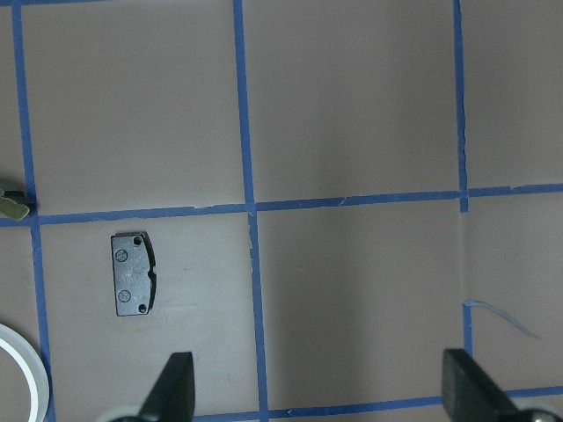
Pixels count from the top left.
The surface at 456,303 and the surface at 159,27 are forty-six centimetres apart.
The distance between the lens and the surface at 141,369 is forty-six centimetres.
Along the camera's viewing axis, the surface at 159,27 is forty-five centimetres out.
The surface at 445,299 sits forty-seven centimetres from the camera.
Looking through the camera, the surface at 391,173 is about forty-six centimetres away.
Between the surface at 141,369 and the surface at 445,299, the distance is thirty-six centimetres.
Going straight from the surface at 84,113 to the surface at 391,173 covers thirty-five centimetres.
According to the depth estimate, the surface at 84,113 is forty-five centimetres from the camera.
